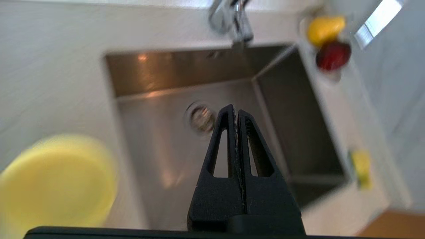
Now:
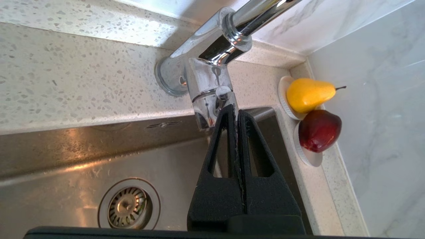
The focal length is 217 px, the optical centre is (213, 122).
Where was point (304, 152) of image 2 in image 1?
[325, 76]
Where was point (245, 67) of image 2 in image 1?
[269, 14]
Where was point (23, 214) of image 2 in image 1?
[151, 111]
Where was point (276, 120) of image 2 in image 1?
[298, 55]
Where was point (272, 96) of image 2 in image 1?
[294, 33]
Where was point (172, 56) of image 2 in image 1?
[216, 12]
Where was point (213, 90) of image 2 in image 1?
[237, 24]
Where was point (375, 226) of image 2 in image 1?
[388, 128]
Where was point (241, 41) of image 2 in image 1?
out of view
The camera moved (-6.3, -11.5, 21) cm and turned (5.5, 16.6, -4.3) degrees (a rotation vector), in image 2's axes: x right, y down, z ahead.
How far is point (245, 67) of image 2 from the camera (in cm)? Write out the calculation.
In image 1: (269, 14)
Lens distortion: small
Without the rotation = (269, 14) rotated by (-5.5, -16.6, 4.3) degrees = (211, 44)
Parallax in x = 211 - 245 = -34 px
Pixels from centre = 211 - 213 = -2 px
Depth = (focal length · move right - pixels from centre · move ahead) / parallax = (217 · (-6.3) - (-2) · 21) / (-34) = (-1367.1 - (-42)) / (-34) = -1325.1 / (-34) = 39.0 cm
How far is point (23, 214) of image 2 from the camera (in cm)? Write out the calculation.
In image 1: (151, 111)
Lens distortion: small
Without the rotation = (151, 111) rotated by (-5.5, -16.6, 4.3) degrees = (75, 124)
Parallax in y = 124 - 214 = -90 px
Pixels from centre = 124 - 122 = 2 px
Depth = (focal length · move down - pixels from centre · move ahead) / parallax = (217 · (-11.5) - 2 · 21) / (-90) = (-2495.5 - 42) / (-90) = -2537.5 / (-90) = 28.2 cm
